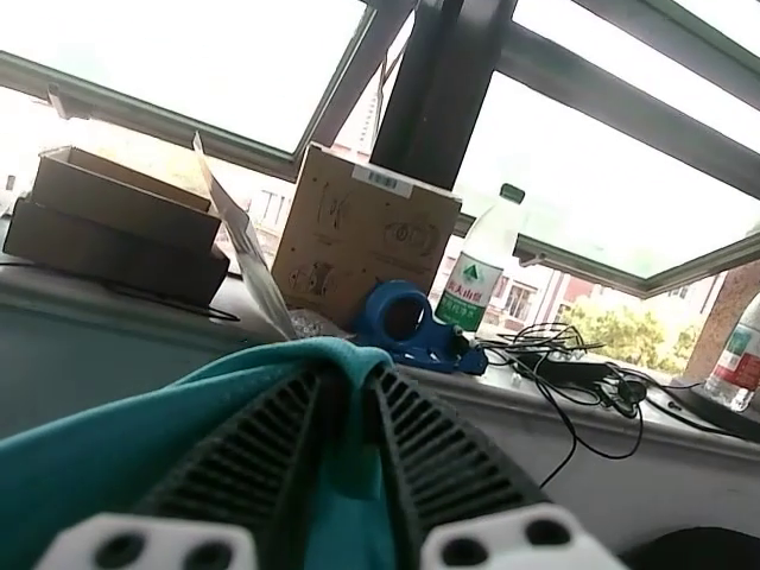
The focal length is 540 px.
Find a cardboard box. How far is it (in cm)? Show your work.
Position in the image: (365, 226)
Edge pixels: (334, 319), (387, 171)
Apparent size = sqrt((387 - 334)^2 + (319 - 171)^2) = 157 px
Physical size: about 20.1 cm
Depth = focal length * physical size / apparent size = 540 * 20.1 / 157 = 69.1 cm
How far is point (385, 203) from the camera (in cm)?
67.7
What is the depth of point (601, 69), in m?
0.852
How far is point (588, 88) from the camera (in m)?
0.852
